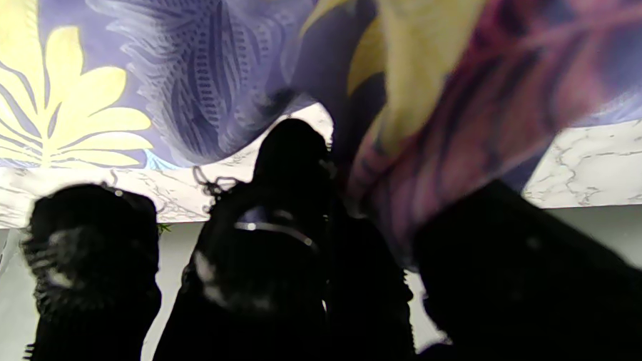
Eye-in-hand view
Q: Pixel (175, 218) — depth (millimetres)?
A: 493 mm.
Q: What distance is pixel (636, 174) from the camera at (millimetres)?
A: 426 mm.
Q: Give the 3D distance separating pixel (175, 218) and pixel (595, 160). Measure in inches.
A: 17.9 in.
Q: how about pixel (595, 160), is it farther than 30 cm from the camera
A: Yes.
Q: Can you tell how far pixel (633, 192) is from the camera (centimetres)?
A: 47.3 cm.
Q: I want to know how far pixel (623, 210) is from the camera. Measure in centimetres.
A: 52.7 cm.
